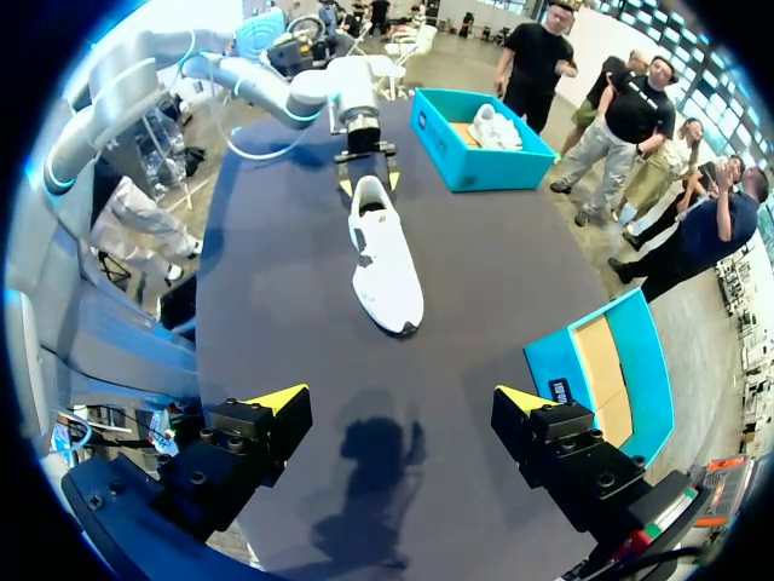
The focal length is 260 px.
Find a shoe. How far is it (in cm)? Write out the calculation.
Location: (385, 281)
Edges: (358, 263), (408, 248)
Size in the image = sqrt((408 - 358)^2 + (263 - 248)^2) = 52 px
True size ≈ 8.9 cm
Distance from the camera = focal length * true size / size in the image = 260 * 8.9 / 52 = 44.5 cm
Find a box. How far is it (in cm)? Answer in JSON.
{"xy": [468, 168], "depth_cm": 52.9}
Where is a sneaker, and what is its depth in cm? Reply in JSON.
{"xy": [584, 217], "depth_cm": 166.9}
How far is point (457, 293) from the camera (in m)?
0.49
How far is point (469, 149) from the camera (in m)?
0.47
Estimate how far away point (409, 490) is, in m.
0.34
